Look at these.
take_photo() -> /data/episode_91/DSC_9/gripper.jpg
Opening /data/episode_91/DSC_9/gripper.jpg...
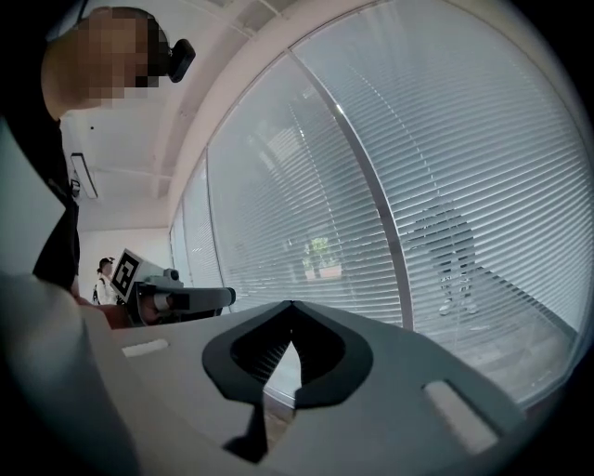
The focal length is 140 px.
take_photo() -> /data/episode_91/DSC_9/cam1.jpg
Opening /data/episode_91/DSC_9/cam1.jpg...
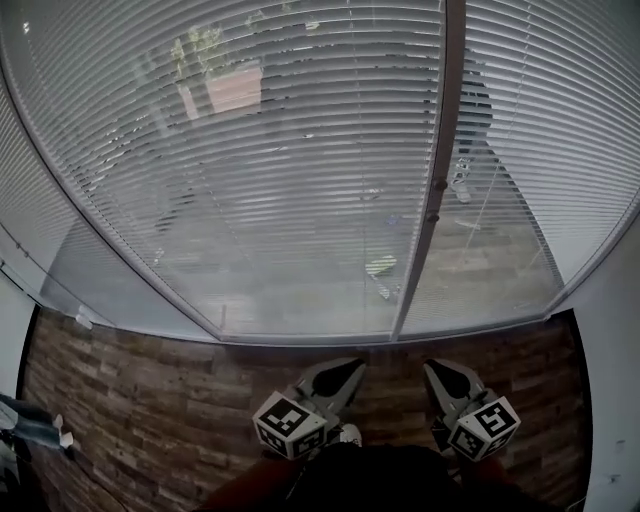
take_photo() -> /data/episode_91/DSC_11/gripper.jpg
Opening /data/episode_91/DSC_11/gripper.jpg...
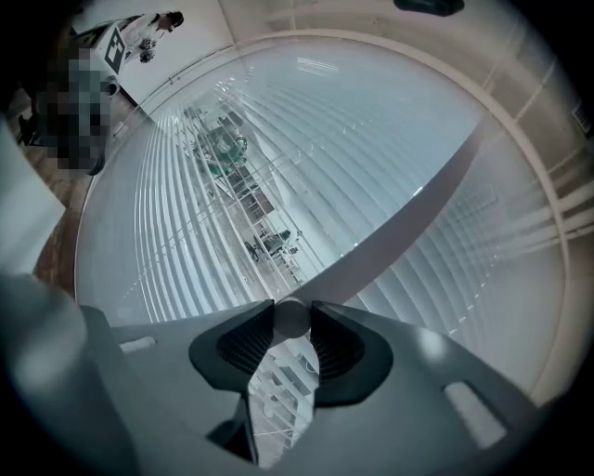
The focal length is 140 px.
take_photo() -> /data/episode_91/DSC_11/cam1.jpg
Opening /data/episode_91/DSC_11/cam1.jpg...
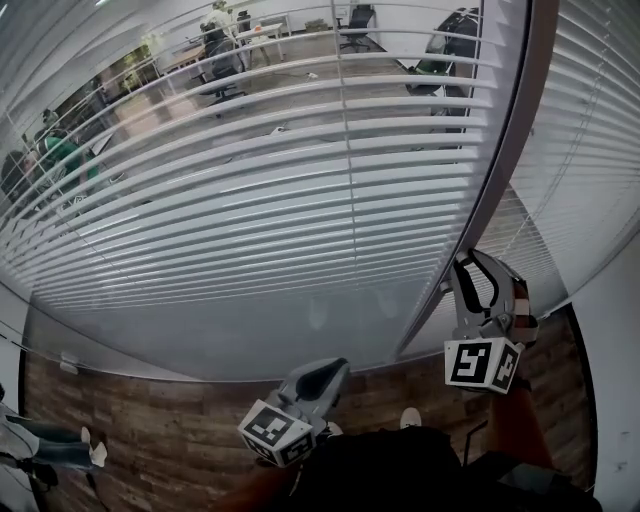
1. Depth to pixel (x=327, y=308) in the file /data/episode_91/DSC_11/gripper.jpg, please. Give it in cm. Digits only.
8.2
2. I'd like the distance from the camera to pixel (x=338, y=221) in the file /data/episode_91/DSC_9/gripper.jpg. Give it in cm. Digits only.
47.3
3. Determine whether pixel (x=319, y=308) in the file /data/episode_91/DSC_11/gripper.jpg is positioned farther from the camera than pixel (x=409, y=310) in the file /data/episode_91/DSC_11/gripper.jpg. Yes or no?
No.
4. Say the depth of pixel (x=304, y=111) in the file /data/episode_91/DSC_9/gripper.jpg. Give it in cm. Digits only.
51.1
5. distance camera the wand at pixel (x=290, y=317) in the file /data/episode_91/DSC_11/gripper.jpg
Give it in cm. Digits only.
9.2
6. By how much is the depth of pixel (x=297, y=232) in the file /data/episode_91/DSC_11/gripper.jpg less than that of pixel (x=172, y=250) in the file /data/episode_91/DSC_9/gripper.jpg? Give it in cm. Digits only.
258.3
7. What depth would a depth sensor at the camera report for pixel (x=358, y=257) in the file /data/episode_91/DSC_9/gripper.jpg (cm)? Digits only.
43.8
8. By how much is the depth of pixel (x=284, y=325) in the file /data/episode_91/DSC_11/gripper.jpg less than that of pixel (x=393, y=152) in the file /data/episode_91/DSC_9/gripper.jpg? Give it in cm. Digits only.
25.5
